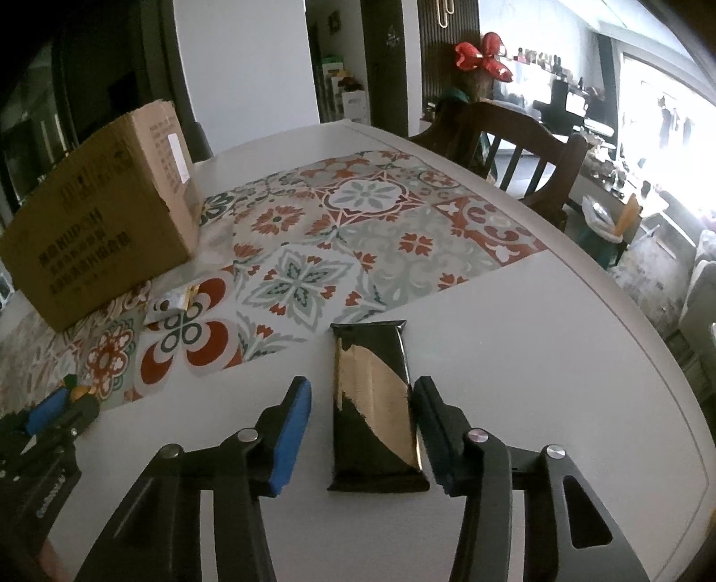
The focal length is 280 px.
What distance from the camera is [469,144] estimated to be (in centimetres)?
48.6

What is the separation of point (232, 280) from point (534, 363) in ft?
0.692

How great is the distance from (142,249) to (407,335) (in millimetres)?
231

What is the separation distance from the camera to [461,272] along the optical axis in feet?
0.587

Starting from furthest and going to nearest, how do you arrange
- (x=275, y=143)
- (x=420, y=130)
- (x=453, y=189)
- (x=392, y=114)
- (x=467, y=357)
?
(x=392, y=114) → (x=420, y=130) → (x=275, y=143) → (x=453, y=189) → (x=467, y=357)

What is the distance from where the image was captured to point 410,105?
206.0 centimetres

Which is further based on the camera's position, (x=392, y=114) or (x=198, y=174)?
(x=392, y=114)

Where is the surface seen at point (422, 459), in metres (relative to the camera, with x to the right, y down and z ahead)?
(0.025, 0.064, 0.102)

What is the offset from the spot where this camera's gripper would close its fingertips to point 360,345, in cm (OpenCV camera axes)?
(-0.2, -1.9, 0.2)

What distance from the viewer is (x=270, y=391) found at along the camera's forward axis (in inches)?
5.24

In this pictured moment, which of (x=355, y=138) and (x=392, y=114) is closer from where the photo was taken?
(x=355, y=138)

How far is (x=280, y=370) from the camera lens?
0.462ft

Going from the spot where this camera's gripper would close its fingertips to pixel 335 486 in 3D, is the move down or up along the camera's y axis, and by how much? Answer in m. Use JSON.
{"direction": "down", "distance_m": 0.037}

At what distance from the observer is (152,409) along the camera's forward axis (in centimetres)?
12.4

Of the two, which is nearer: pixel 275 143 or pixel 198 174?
pixel 198 174

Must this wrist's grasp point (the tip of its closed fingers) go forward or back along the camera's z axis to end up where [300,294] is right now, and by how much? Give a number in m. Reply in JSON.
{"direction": "forward", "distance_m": 0.047}

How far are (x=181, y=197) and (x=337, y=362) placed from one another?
0.219 m

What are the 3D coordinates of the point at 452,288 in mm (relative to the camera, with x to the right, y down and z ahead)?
(57, -13, 170)

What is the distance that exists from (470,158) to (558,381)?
21.79 inches

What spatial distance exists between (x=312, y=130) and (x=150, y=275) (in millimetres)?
466

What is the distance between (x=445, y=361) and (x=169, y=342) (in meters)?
0.179

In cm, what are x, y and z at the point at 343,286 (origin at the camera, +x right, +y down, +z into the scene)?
(-1.2, -1.4, 17.8)

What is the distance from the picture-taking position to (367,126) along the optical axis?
474mm

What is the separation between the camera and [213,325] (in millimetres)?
165

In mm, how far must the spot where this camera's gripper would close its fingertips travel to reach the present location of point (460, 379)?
48

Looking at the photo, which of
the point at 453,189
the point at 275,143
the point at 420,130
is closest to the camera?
the point at 453,189

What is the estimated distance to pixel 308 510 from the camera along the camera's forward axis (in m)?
0.093
